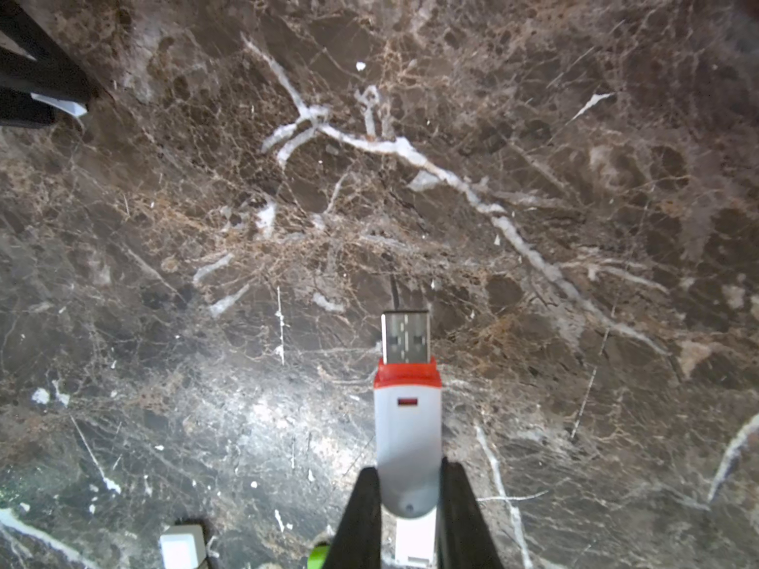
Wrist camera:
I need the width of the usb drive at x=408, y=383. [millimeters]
approx. 17 mm
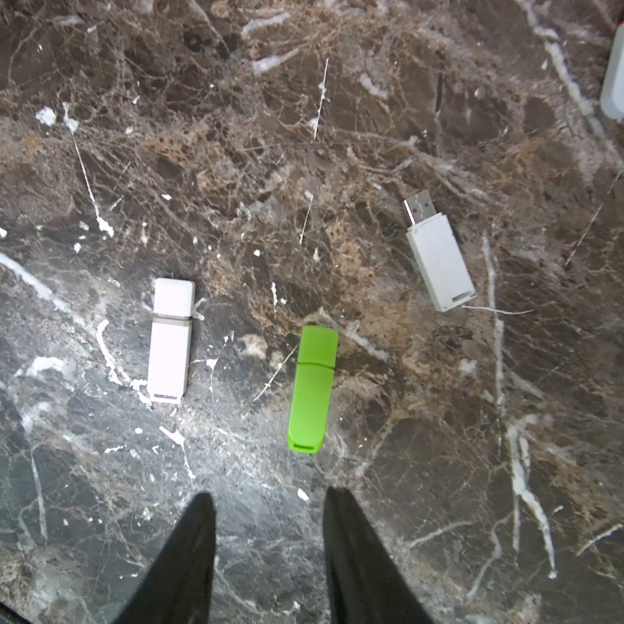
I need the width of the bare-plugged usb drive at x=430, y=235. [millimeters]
approx. 20 mm
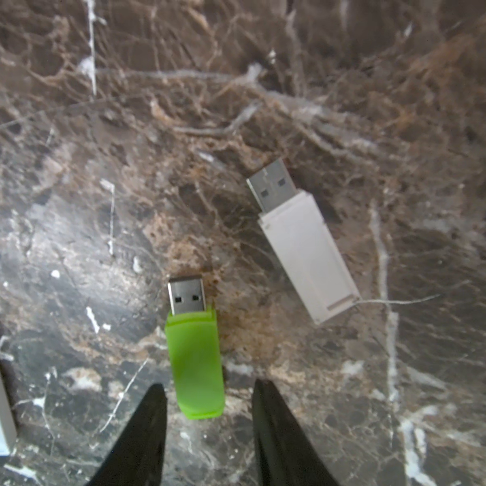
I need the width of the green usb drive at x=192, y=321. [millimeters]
approx. 18 mm
